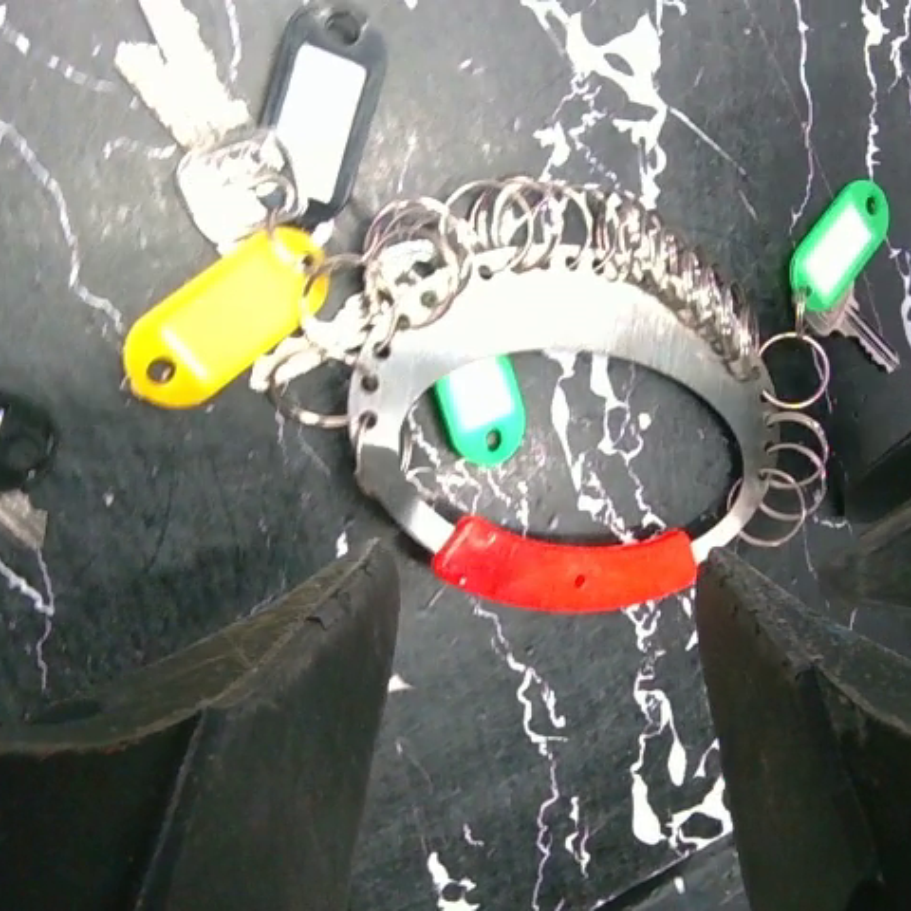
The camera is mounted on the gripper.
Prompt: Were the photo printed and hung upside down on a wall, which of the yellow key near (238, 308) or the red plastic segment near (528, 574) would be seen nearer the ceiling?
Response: the red plastic segment

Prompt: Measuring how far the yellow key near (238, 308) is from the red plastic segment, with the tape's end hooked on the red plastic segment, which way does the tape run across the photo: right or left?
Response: left

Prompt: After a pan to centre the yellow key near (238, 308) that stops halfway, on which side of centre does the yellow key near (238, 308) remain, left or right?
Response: left

